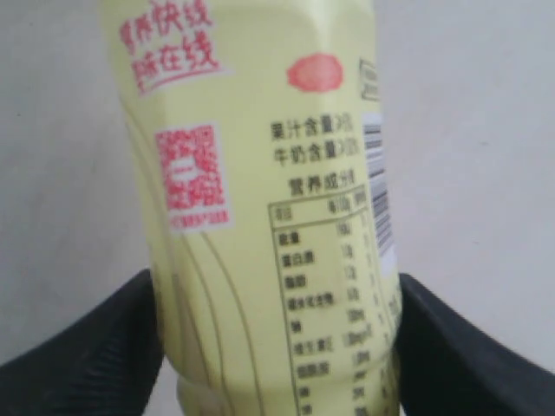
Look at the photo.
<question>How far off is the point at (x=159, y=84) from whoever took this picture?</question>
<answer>roughly 7.0 cm</answer>
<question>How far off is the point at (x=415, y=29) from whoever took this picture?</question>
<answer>roughly 18.5 cm</answer>
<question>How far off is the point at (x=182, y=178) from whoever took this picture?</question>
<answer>roughly 7.0 cm</answer>
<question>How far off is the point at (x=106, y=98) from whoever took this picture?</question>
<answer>roughly 16.9 cm</answer>
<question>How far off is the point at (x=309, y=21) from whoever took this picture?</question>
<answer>roughly 6.7 cm</answer>
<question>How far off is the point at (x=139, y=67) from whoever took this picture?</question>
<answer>roughly 7.2 cm</answer>
